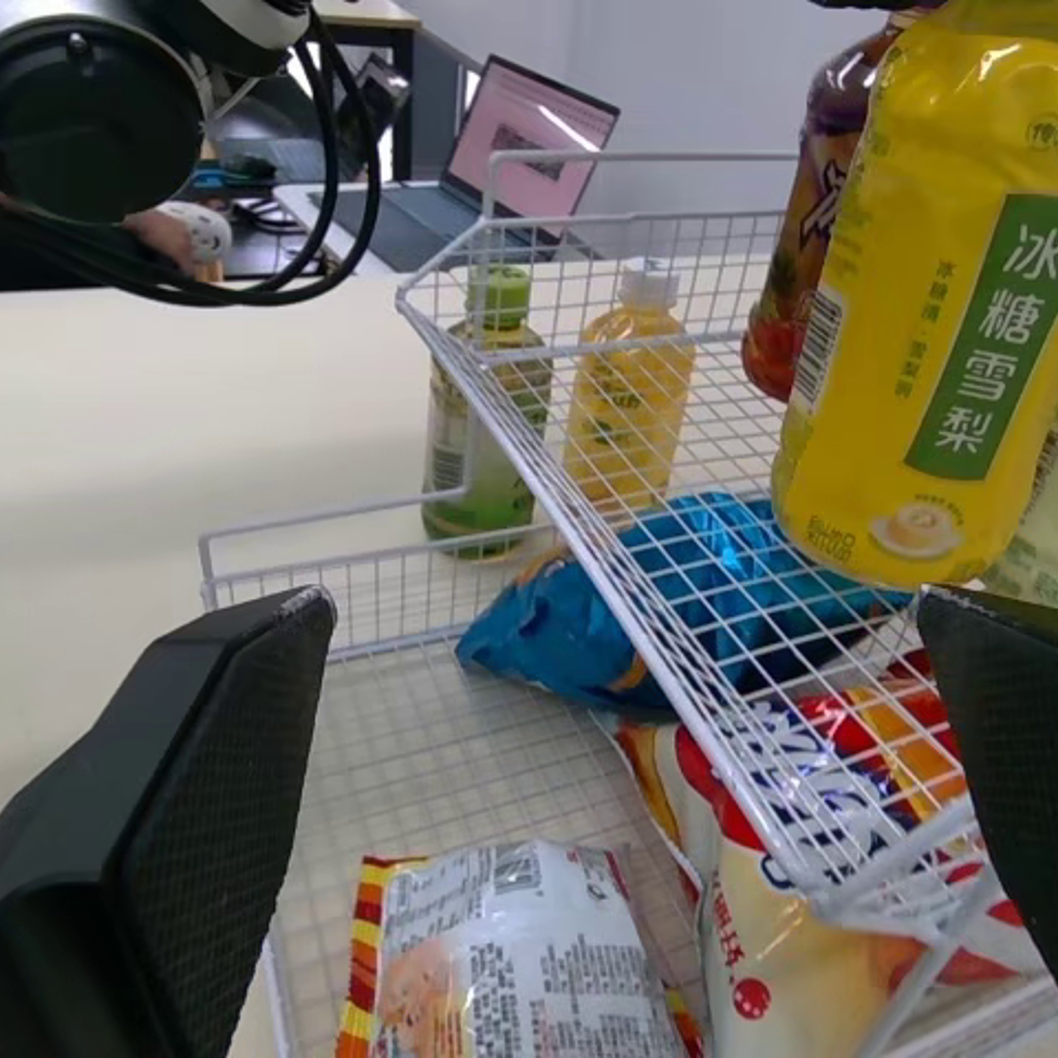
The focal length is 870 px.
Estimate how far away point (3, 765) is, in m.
0.373
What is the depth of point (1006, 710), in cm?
8.3
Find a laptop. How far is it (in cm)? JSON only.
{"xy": [552, 122], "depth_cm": 117.8}
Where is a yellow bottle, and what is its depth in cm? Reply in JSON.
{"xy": [1032, 122], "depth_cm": 16.5}
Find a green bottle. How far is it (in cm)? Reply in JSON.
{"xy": [499, 501], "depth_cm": 47.8}
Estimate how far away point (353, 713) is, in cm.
41.7
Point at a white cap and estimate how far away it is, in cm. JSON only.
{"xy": [651, 281], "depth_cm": 43.8}
